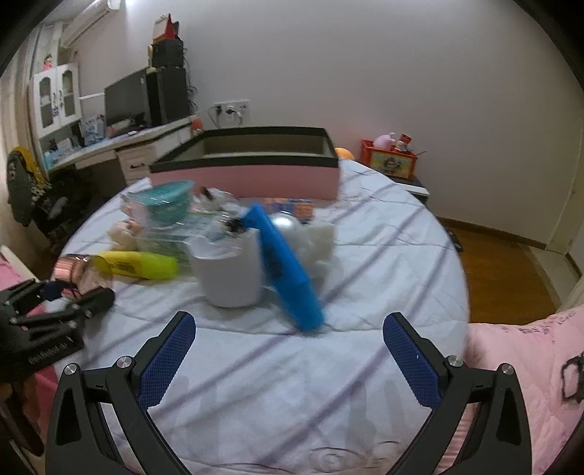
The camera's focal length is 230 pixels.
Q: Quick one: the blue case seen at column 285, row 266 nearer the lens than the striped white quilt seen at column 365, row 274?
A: Yep
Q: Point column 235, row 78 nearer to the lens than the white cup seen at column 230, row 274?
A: Nope
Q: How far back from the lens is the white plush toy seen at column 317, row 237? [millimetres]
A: About 166 millimetres
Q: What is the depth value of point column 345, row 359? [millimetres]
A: About 128 millimetres
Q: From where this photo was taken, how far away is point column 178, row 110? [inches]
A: About 42.4 inches
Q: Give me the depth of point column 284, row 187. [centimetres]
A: About 28.9 centimetres
